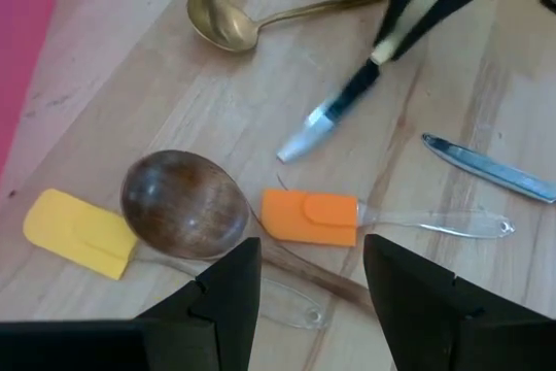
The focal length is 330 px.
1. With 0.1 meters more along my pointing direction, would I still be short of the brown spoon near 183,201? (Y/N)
N
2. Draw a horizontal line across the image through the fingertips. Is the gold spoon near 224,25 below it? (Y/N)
N.
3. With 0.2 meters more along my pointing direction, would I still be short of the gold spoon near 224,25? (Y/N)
N
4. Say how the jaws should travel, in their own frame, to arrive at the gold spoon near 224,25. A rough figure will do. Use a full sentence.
The fingertips will meet the gold spoon near 224,25 after a gripper-frame move of 5 centimeters to the left, 8 centimeters up and 15 centimeters forward.
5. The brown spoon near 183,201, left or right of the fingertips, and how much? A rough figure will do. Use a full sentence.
Lining my fingers up with the brown spoon near 183,201 takes a sideways move of 6 centimeters to the left.
